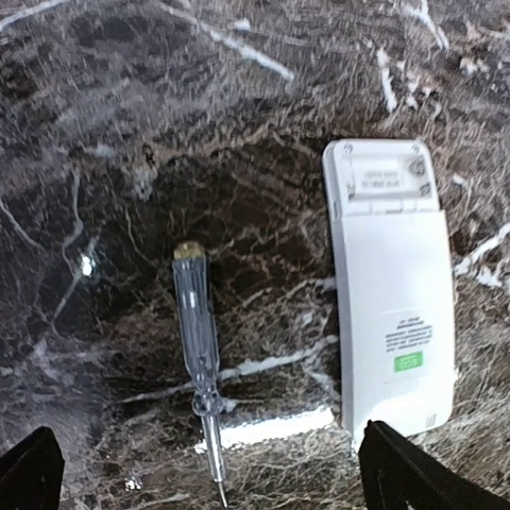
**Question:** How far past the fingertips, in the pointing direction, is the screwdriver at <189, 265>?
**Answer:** approximately 7.7 centimeters

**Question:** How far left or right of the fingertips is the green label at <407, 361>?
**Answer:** right: 8.5 centimeters

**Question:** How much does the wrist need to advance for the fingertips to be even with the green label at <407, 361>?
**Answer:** approximately 4.4 centimeters

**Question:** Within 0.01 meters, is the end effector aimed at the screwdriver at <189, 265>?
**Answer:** no

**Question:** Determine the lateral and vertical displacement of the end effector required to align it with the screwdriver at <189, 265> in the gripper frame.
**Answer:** left: 0.9 centimeters; up: 2.1 centimeters

